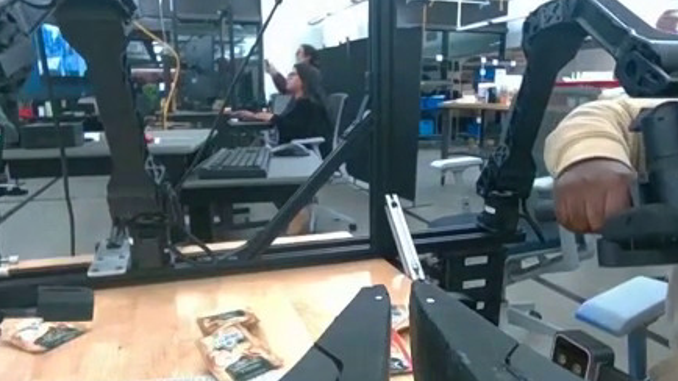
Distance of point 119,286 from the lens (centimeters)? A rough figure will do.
Around 71 cm.
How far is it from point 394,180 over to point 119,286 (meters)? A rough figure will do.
0.44 m or so.
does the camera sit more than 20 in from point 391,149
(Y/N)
Y
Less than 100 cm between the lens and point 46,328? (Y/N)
Y
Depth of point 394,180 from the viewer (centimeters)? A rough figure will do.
Point 394,180 sits about 83 cm away.
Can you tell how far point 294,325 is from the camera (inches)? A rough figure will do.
Point 294,325 sits about 23 in away.
